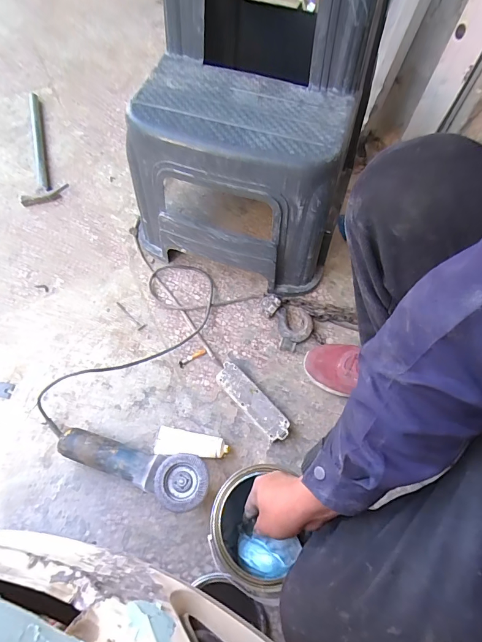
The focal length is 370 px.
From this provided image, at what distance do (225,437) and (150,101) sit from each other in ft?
2.130

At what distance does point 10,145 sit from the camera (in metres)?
1.106

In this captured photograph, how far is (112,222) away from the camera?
3.182 ft

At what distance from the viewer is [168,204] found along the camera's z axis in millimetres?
996

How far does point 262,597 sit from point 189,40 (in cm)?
96.8

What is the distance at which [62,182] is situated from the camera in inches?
40.71

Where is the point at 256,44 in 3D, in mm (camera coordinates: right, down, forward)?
(42, -780, 1030)

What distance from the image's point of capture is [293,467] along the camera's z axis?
701mm

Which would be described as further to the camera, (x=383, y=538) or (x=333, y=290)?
(x=333, y=290)

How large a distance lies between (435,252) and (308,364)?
45.2 cm

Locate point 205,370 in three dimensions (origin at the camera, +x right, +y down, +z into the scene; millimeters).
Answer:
(-77, 107, 785)

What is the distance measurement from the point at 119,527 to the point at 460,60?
1120 millimetres

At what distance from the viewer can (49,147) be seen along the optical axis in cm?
111.8

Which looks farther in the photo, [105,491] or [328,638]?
[105,491]

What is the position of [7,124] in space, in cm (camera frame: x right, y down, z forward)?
(-74.0, -62.1, 115.6)

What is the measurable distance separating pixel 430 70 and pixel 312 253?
0.531 m

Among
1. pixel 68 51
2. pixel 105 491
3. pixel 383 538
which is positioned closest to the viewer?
pixel 383 538

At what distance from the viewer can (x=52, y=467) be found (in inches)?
27.37

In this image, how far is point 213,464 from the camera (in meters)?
0.699

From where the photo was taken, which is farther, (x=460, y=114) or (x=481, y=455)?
(x=460, y=114)

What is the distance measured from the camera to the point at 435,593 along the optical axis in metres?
0.350

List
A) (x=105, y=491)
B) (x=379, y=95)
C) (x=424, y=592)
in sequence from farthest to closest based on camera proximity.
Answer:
(x=379, y=95)
(x=105, y=491)
(x=424, y=592)

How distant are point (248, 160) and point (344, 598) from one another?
62.1 centimetres
